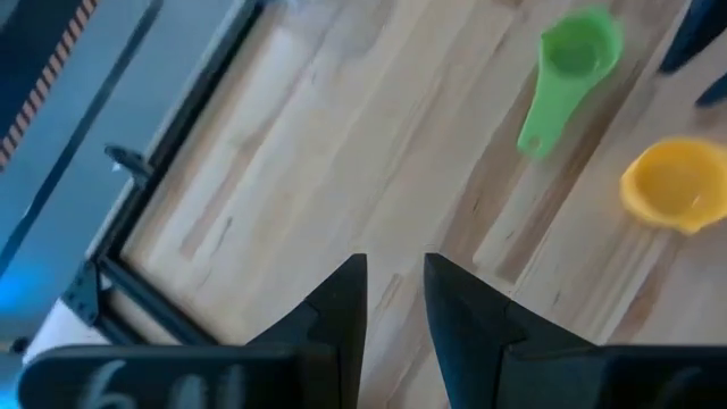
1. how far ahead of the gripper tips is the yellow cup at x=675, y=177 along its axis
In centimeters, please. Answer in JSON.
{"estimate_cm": 20.8}
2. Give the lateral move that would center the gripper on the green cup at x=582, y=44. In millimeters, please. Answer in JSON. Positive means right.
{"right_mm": 199}
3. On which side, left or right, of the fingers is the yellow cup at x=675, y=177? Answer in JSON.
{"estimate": "right"}
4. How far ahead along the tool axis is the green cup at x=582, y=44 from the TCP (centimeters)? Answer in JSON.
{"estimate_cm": 29.1}
